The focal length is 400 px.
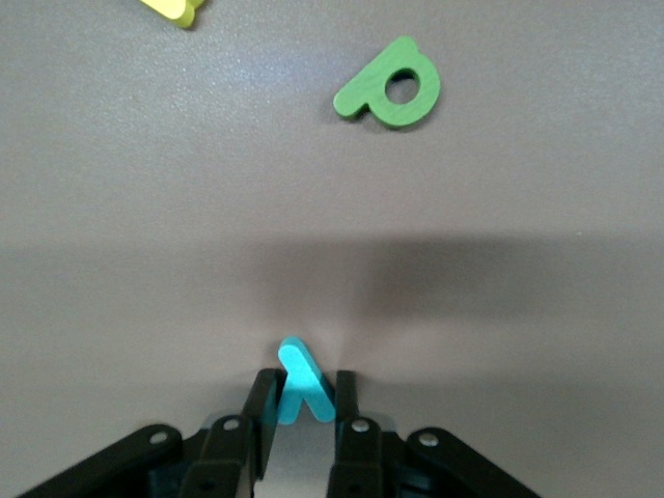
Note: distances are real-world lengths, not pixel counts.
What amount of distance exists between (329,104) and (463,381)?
0.12 metres

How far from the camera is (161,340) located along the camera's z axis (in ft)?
0.51

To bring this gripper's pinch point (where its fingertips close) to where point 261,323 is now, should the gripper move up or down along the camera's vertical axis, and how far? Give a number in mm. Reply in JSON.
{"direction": "up", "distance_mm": 32}

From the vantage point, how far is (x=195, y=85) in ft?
0.45

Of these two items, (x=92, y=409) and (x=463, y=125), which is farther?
(x=92, y=409)

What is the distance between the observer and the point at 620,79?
0.13 metres

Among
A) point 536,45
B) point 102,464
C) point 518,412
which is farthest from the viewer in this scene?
point 518,412

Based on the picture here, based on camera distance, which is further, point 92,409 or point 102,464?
point 92,409

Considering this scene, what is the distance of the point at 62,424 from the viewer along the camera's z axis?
0.541 ft

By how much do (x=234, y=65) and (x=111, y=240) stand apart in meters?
0.08

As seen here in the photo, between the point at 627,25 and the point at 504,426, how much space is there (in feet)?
0.49

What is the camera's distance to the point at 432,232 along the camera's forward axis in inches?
5.72

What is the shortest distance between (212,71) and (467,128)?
0.09 meters

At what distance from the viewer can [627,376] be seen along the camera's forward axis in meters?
0.15

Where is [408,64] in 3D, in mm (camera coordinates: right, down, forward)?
(24, -60, 128)

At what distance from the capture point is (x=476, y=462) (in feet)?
0.33

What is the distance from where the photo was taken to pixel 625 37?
0.13 meters

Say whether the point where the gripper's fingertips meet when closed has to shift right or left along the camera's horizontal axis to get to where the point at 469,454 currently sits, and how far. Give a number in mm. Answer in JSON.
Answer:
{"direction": "right", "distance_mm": 46}

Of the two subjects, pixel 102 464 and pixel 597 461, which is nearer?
pixel 102 464

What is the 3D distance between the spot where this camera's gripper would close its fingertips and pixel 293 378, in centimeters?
2.2

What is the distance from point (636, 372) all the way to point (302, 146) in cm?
15.3

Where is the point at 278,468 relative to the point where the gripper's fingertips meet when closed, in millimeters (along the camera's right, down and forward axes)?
(-12, 31, 2)

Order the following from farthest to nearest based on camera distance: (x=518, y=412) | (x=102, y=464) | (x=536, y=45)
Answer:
(x=518, y=412), (x=536, y=45), (x=102, y=464)

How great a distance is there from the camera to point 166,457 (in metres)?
0.10

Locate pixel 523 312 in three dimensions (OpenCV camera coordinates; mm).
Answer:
(71, 23, 150)

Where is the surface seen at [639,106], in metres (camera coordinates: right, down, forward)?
(0.104, -0.049, 0.135)

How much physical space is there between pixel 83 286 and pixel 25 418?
0.07 meters
